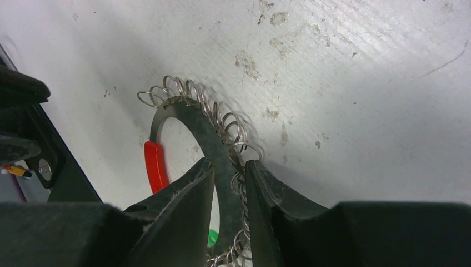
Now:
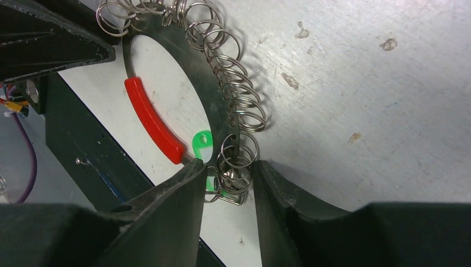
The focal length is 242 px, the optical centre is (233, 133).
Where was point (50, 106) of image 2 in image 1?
[59, 183]
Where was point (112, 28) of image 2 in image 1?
moved
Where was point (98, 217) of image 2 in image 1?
on the gripper
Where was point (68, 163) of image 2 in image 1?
hidden
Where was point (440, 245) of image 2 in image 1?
on the gripper
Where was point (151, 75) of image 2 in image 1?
hidden
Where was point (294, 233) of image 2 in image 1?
on the gripper
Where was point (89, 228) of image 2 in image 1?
on the gripper
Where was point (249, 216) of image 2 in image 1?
out of view
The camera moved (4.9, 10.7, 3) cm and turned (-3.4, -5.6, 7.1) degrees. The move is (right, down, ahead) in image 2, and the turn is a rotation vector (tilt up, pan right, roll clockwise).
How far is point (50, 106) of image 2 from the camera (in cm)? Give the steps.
Match in image 1: (59, 183)
Lens distortion: small
Corrected for the turn = (59, 183) rotated by (3.4, 5.6, -7.1) degrees = (100, 184)
Parallax in y = 184 − 106 = 78 px
Pixels from centre = 184 − 133 = 51 px
Depth = (focal length × move down − pixels from centre × move ahead) ÷ parallax = (242 × 10.7 − 51 × 3) ÷ 78 = (2589.4 − 153) ÷ 78 = 2436.4 ÷ 78 = 31.2 cm
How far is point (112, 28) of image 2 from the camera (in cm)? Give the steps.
Match in image 1: it moved, so can't triangulate
Estimated depth ≈ 18.5 cm
